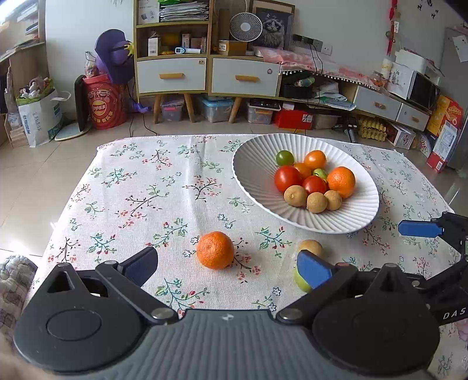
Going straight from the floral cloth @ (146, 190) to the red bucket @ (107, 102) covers 1072 mm.
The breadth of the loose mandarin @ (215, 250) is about 36 mm.
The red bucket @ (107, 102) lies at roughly 1014 mm from the camera.
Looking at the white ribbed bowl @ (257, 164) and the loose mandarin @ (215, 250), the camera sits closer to the loose mandarin.
